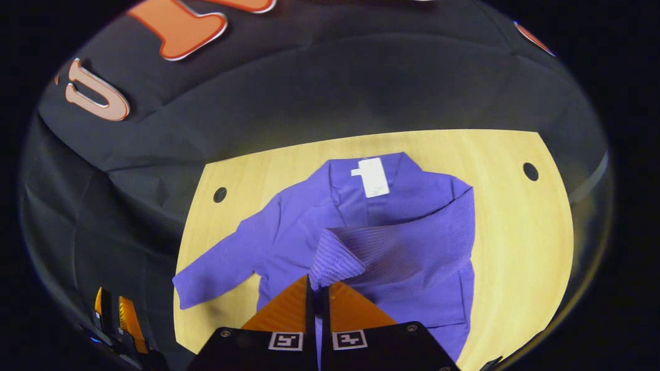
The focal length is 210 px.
Distance between the purple garment at (409, 202) and point (189, 285) please
57.2 cm
What's the straight distance from point (372, 189) over to point (277, 240)?
22.5 cm
What is the distance between the camera and the purple garment at (409, 202)?
36.6 cm
What distance is point (354, 176) from the camera at?
42.7 cm
